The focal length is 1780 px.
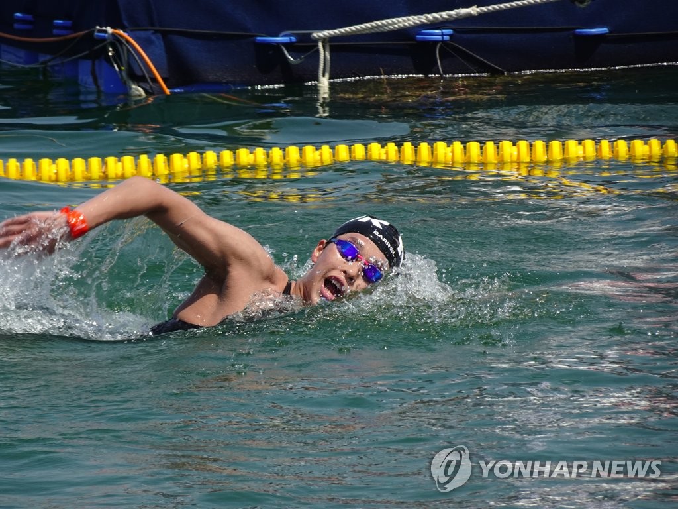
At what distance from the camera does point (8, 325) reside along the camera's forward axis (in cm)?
873

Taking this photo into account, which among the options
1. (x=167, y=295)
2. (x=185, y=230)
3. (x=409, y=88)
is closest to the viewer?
(x=185, y=230)

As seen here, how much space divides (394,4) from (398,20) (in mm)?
1316

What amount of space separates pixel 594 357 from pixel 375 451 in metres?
1.99

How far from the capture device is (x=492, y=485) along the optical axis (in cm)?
534

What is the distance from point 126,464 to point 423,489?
977mm

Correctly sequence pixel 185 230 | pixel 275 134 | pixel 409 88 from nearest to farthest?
pixel 185 230
pixel 275 134
pixel 409 88

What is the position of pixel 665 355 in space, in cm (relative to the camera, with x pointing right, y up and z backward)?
(138, -43, -754)

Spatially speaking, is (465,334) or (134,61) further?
(134,61)

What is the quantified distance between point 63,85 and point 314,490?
19.0 m

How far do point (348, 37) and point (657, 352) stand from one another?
15.0 meters

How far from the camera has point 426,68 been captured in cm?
2267

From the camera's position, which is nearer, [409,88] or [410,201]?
[410,201]

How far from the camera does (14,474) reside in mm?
5539

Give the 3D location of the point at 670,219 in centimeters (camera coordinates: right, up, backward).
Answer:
(237, 25, -1276)

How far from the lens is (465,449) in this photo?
228 inches

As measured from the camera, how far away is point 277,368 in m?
7.45

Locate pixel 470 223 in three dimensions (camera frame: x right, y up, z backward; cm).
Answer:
(96, 23, -1307)

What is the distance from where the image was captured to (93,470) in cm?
556

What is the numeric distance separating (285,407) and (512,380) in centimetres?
98

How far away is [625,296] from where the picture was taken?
9.34 metres

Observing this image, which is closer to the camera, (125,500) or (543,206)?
(125,500)

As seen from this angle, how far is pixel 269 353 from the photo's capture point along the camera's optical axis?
7.81m
